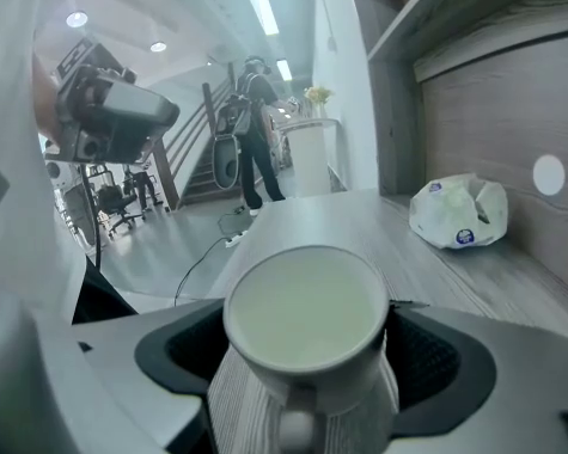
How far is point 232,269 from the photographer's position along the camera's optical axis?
0.29 metres

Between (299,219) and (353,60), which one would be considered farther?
(353,60)

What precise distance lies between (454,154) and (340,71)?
1.30 metres

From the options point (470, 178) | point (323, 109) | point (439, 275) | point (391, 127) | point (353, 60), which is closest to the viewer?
point (439, 275)

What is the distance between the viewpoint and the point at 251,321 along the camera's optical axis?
0.07 metres

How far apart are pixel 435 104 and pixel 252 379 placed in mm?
551

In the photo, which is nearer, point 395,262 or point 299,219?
point 395,262

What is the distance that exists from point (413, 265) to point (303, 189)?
4.623ft

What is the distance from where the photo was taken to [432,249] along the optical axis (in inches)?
8.29

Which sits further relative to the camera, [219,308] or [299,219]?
[299,219]

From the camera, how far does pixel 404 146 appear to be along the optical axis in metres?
0.36

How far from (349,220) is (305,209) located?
0.13m

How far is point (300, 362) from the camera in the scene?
0.06 metres

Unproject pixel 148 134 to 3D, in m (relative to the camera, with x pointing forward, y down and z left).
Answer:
(0.164, -0.099, 0.153)

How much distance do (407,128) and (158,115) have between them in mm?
489

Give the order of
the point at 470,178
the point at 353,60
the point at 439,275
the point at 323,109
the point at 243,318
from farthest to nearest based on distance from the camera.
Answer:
the point at 323,109 > the point at 353,60 > the point at 470,178 > the point at 439,275 > the point at 243,318

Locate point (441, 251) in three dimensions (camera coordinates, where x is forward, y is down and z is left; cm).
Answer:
(20.0, 3.9, -22.1)

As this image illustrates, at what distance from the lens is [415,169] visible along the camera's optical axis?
382 millimetres

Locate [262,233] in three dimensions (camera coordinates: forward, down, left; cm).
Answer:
(38.2, 1.4, 4.6)

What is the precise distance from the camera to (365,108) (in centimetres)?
76.1

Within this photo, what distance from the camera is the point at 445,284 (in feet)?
0.51

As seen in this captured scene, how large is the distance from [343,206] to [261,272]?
375mm

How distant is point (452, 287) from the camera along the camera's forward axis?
149mm
